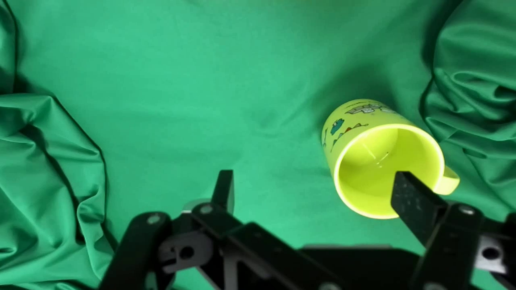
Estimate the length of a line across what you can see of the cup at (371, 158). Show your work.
Real span ≈ 7.9 cm
Endpoints: (332, 176), (428, 134)
Span in the image = √((428 − 332)² + (176 − 134)²) = 105 px
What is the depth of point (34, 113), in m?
0.34
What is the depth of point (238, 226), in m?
0.10
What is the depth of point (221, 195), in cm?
12.9
